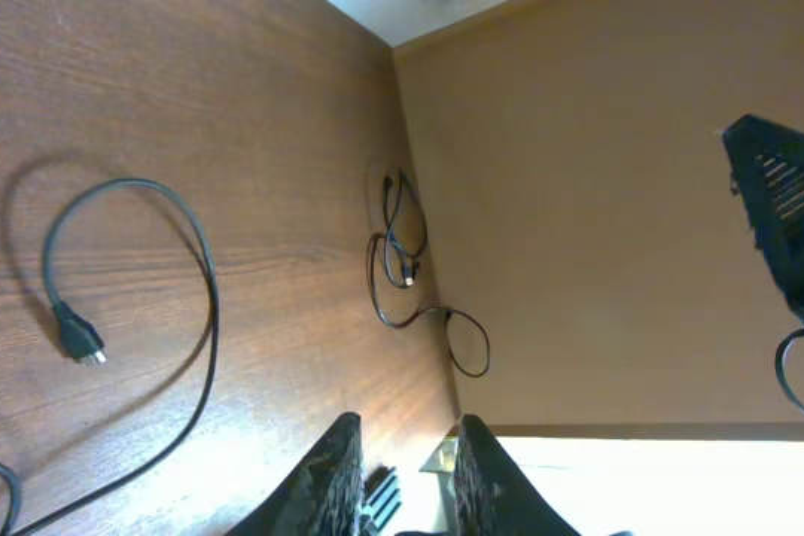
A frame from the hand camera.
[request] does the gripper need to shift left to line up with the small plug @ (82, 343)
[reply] yes
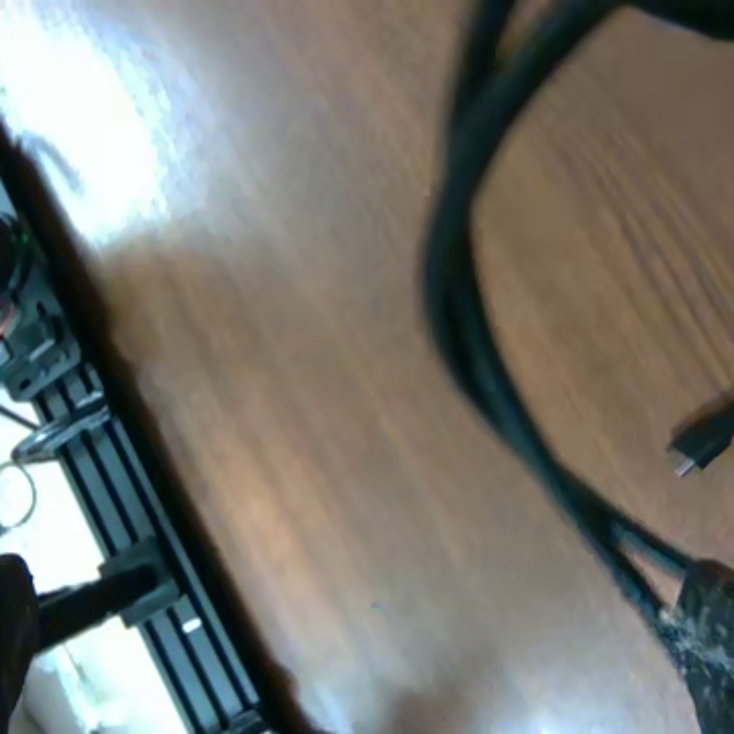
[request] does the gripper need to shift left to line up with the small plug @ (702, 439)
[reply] no
